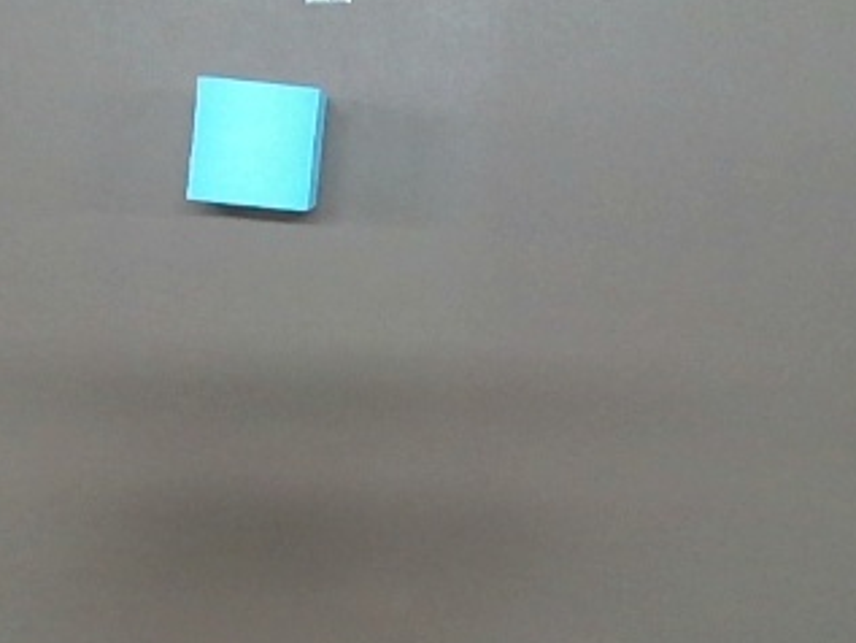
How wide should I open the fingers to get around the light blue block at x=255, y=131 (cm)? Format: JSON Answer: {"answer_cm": 6.7}
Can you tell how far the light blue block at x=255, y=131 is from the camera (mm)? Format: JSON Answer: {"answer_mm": 537}
